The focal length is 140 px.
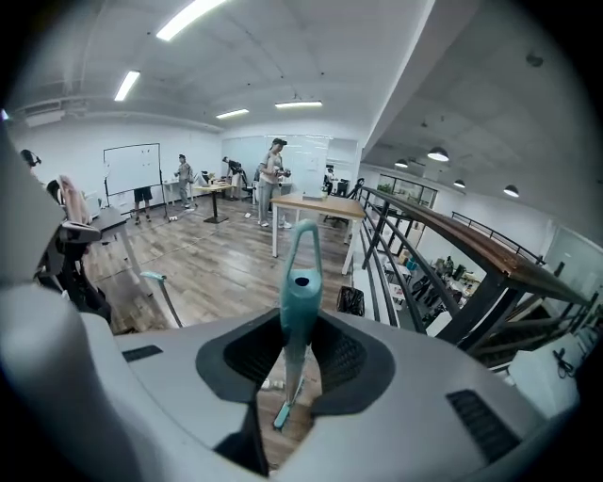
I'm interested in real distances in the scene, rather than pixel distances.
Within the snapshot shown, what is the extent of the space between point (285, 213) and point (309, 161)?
206.6 centimetres

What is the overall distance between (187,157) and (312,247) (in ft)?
17.792

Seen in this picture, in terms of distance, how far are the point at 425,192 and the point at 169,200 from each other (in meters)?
10.522

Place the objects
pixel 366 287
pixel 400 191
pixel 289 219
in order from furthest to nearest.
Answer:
pixel 400 191, pixel 289 219, pixel 366 287

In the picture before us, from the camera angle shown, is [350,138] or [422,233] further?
[422,233]

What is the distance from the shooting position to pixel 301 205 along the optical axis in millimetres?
1444

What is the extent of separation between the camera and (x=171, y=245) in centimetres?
177.7

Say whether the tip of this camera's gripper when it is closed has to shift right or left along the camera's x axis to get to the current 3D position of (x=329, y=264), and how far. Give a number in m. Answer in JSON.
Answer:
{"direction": "right", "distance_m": 0.389}

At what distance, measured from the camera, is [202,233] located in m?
2.217

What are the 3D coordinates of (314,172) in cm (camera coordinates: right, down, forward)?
(45.9, -218.8, 442.0)

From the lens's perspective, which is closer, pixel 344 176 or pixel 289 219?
pixel 289 219

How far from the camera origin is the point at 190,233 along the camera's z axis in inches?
85.84

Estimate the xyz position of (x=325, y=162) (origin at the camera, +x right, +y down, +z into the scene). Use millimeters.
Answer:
(811, -2468, 4213)

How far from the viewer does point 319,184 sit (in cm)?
452.1

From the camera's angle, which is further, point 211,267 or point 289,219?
point 289,219

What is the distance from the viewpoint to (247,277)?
144.7 cm

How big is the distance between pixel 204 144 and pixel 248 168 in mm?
2045

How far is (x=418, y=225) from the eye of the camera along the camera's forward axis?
660.3cm

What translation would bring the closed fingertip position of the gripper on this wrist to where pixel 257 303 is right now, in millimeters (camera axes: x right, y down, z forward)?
(-367, 514, 1058)

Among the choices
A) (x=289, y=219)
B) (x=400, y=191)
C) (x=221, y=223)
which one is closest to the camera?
(x=221, y=223)

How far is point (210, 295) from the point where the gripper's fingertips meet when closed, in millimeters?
1415

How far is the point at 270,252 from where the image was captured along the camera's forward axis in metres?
1.941

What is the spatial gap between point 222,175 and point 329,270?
6.166m

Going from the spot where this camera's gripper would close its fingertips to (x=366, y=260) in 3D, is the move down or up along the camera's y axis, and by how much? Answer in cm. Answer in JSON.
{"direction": "down", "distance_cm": 19.3}

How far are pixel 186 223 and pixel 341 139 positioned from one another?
4947mm

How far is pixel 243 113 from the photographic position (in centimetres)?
414.8

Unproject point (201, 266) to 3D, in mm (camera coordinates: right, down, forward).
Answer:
(-1171, 327, 1476)
